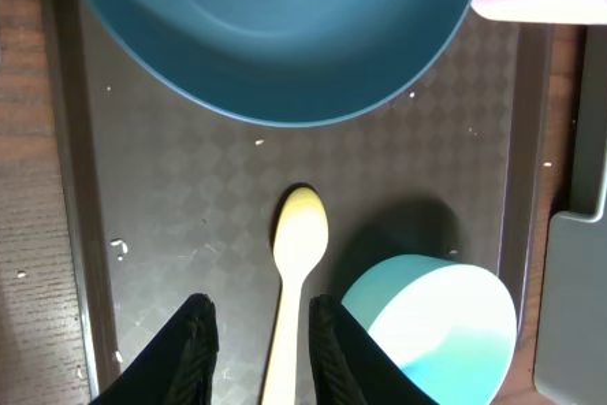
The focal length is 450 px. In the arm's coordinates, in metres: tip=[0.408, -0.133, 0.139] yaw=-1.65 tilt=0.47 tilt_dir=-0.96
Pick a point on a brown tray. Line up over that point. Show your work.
Brown tray: pixel (179, 174)
Spot straight below the gripper: (153, 182)
Error right in the image ≈ 0.014 m
Error up in the image ≈ 0.003 m
Image right, in the arm's axes = (cos(yaw), sin(yaw)) = (cos(-1.65), sin(-1.65)) = (-0.079, -0.997)
Image up, in the arm's axes = (-sin(yaw), cos(yaw)) = (0.997, -0.079)
Move = error right × image right + error up × image up = 0.014 × (-0.079, -0.997) + 0.003 × (0.997, -0.079) = (0.002, -0.014) m
New position = tip + move = (0.408, -0.133) + (0.002, -0.014) = (0.410, -0.147) m
Distance to move = √(0.002² + (-0.014)²) = 0.014 m
Lined up already (within 0.02 m)? 0.014 < 0.02, so yes
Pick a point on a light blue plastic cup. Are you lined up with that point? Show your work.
Light blue plastic cup: pixel (432, 307)
Spot straight below the gripper: (153, 182)
Error right in the image ≈ 0.187 m
Error up in the image ≈ -0.101 m
Image right, in the arm's axes = (cos(yaw), sin(yaw)) = (cos(-1.65), sin(-1.65)) = (-0.079, -0.997)
Image up, in the arm's axes = (-sin(yaw), cos(yaw)) = (0.997, -0.079)
Move = error right × image right + error up × image up = 0.187 × (-0.079, -0.997) + (-0.101) × (0.997, -0.079) = (-0.115, -0.178) m
New position = tip + move = (0.408, -0.133) + (-0.115, -0.178) = (0.293, -0.311) m
Distance to move = √((-0.115)² + (-0.178)²) = 0.212 m
Lined up (within 0.02 m)? 0.212 ≥ 0.02, so no
